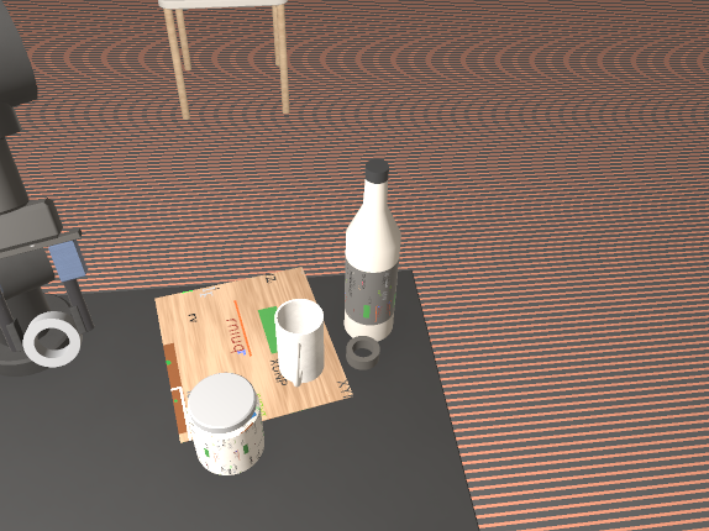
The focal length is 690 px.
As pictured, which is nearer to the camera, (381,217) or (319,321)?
(381,217)

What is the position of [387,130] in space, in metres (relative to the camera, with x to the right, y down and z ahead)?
(0.125, -0.514, 2.609)

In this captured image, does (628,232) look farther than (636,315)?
Yes

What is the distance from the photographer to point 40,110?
2.648m

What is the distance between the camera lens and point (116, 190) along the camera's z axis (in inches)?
90.95

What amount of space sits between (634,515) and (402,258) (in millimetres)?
950

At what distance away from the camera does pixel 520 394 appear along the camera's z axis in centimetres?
175.5

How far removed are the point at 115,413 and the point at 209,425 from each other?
210 mm

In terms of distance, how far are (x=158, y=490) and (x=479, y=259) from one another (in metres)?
1.427

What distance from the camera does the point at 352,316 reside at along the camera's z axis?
3.333ft

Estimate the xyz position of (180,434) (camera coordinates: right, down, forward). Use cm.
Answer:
(-23.2, 22.5, 92.3)

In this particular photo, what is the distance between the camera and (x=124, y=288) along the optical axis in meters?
1.992

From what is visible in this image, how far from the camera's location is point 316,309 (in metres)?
0.953

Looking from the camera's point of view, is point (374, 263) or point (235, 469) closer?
point (235, 469)

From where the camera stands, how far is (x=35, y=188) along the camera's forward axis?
2.310 meters

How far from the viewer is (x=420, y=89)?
283.0 centimetres

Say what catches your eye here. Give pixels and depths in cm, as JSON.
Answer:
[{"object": "jar", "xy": [226, 424], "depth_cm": 80.8}, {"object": "bottle", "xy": [372, 259], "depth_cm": 92.1}, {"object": "mug", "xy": [300, 343], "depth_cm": 92.4}]

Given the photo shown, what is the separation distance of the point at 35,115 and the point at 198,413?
2204mm
